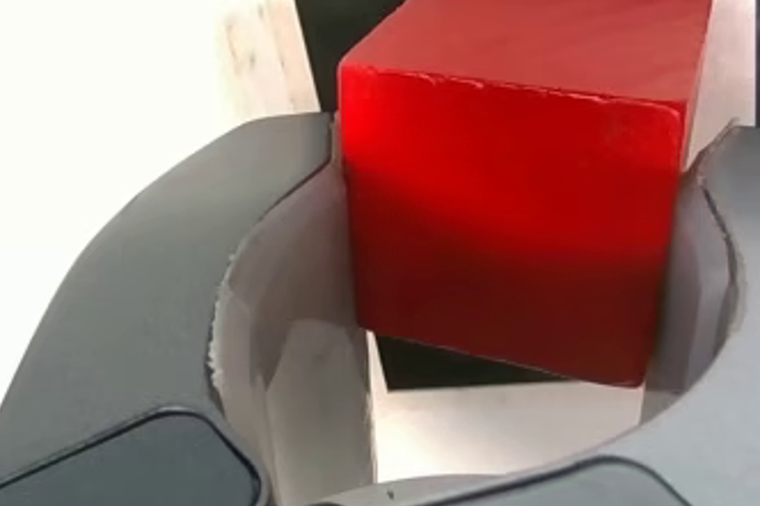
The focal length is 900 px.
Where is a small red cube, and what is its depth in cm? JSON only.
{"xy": [520, 170], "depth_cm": 10.4}
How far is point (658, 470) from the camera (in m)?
0.062
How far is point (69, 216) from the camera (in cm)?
19.8
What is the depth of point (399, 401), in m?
0.210
